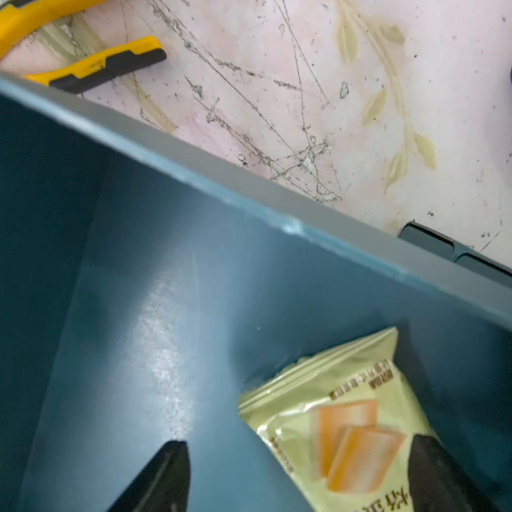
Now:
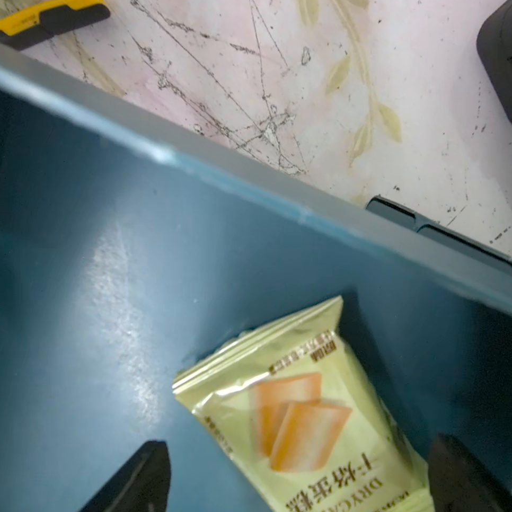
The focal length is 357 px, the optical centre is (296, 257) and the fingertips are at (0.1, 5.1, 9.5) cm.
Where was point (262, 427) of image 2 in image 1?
[321, 449]
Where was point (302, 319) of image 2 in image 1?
[359, 348]
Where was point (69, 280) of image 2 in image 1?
[147, 307]
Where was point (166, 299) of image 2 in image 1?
[232, 325]
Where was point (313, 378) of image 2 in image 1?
[370, 404]
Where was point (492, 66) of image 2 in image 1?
out of view
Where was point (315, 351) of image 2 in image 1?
[373, 379]
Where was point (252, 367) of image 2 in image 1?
[313, 392]
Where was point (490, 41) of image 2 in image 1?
out of view
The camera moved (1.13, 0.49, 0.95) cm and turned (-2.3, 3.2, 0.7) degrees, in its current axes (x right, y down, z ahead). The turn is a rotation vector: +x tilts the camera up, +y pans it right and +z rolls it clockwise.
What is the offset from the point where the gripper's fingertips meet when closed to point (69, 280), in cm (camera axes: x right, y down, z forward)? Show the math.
Match in image 1: (147, 307)
Lens distortion: small
Corrected for the turn = (147, 307) rotated by (2.3, -3.2, -0.7) degrees = (124, 296)
Shift in x = 124 - 69 = 55 px
Pixels from centre = 124 - 296 = -172 px
Depth = (focal length × move right - pixels from centre × move ahead) / shift = (357 × 1.13 - (-172) × 0.95) / 55 = (403.41 - (-163.4)) / 55 = 566.81 / 55 = 10.3 cm
Right of the camera = (x - centre x) × depth / focal length = (69 - 296) × 10.3 / 357 = -6.5 cm
Down from the camera = (y - centre y) × depth / focal length = (280 - 257) × 10.3 / 357 = 0.7 cm
Offset = (right, down, depth) - fingertips = (-6.5, 0.7, 10.3) - (0.1, 5.1, 9.5) = (-6.6, -4.4, 0.8) cm
If I closed now, would that point be between the fingertips? no
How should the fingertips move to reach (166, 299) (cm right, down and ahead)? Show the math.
Match in image 1: (232, 325)
Lens distortion: small
Corrected for the turn = (232, 325) rotated by (2.3, -3.2, -0.7) degrees = (212, 312)
Shift in x = 212 - 166 = 46 px
Pixels from centre = 212 - 296 = -84 px
Depth = (focal length × move right - pixels from centre × move ahead) / shift = (357 × 1.13 - (-84) × 0.95) / 46 = (403.41 - (-79.8)) / 46 = 483.21 / 46 = 10.5 cm
Right of the camera = (x - centre x) × depth / focal length = (166 - 296) × 10.5 / 357 = -3.8 cm
Down from the camera = (y - centre y) × depth / focal length = (299 - 257) × 10.5 / 357 = 1.2 cm
Offset = (right, down, depth) - fingertips = (-3.8, 1.2, 10.5) - (0.1, 5.1, 9.5) = (-3.9, -3.9, 1.0) cm
If I closed now, would that point be between the fingertips? no
